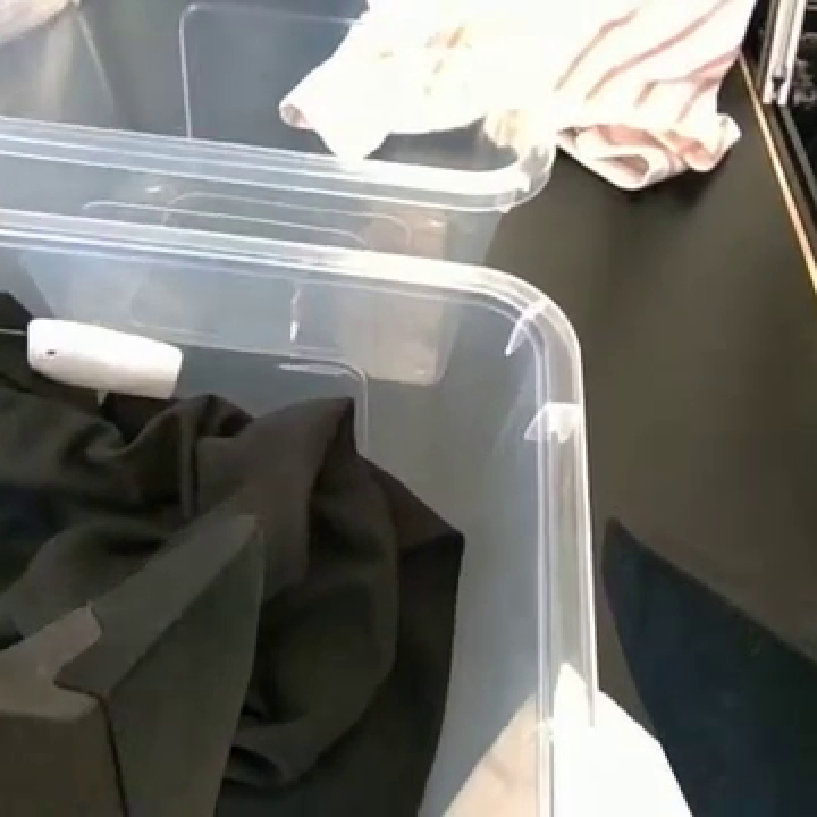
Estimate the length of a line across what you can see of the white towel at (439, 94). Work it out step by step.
True span ≈ 30.2 cm
Opposite edges: (289, 94), (716, 94)
Span in the image = 716 - 289 = 427 px
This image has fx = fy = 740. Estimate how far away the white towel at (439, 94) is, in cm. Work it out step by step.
Distance = focal length × true span / span in the image = 740 × 30.2 / 427 = 52.3 cm
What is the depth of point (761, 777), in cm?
7.1
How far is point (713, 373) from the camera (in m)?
0.41
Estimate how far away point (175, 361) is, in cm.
26.4
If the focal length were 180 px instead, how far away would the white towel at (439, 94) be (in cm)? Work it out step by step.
Distance = focal length × true span / span in the image = 180 × 30.2 / 427 = 12.7 cm
